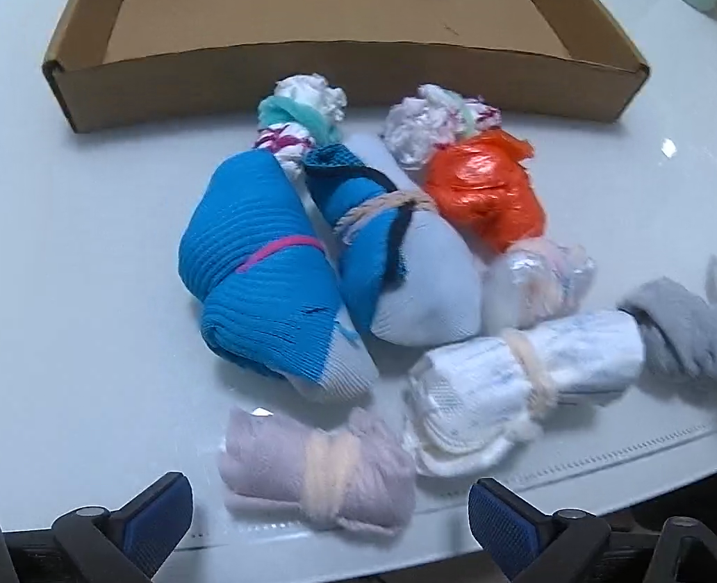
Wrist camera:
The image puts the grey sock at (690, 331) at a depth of 17.4cm.
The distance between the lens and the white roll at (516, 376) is 15.4cm.
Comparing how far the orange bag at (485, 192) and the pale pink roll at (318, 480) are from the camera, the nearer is the pale pink roll.
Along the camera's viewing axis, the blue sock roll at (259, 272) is 14.1cm out.
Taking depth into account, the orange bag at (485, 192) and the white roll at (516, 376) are 7.0cm apart.
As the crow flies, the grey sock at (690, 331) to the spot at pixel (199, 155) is 23.0cm.
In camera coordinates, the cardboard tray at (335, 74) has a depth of 22.4cm.
